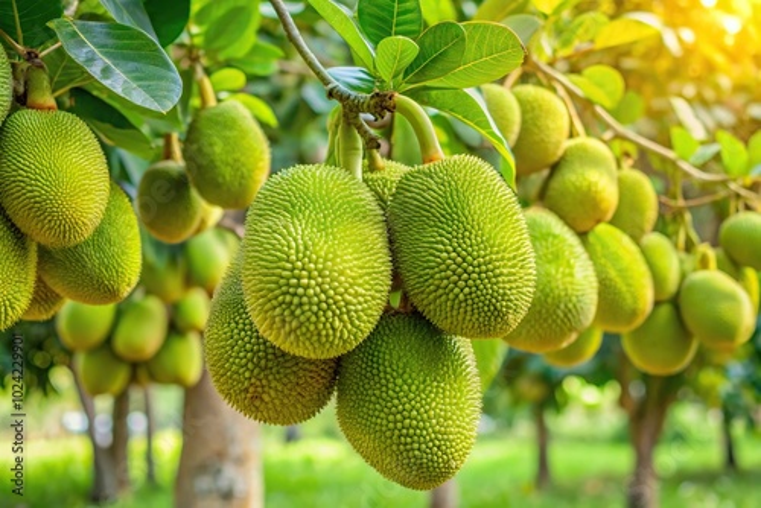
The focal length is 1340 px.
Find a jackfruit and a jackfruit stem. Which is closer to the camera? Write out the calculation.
Jackfruit: pixel (315, 260), depth ≈ 164.8 cm
Jackfruit stem: pixel (420, 128), depth ≈ 185.7 cm
Comparison: 164.8 < 185.7
Closer to the camera: jackfruit
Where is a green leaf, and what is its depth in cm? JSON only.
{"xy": [122, 61], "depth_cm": 181.6}
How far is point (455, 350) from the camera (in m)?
1.784
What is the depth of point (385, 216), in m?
1.795
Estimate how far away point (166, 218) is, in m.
2.307
